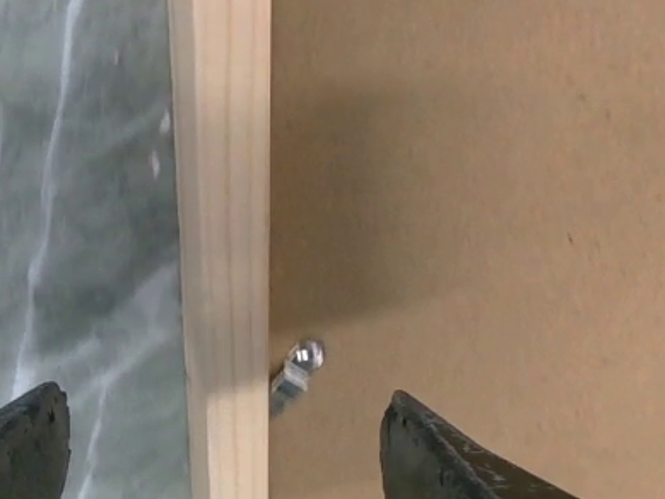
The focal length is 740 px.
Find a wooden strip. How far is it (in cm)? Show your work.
Position in the image: (233, 463)
Endpoints: (183, 311), (265, 311)
Size in pixels = 265 - 183 = 82 px
True size ≈ 1.8 cm
Distance = focal length * true size / size in pixels = 740 * 1.8 / 82 = 16.2 cm
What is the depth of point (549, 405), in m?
0.213
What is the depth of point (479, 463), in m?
0.103
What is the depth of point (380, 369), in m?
0.187
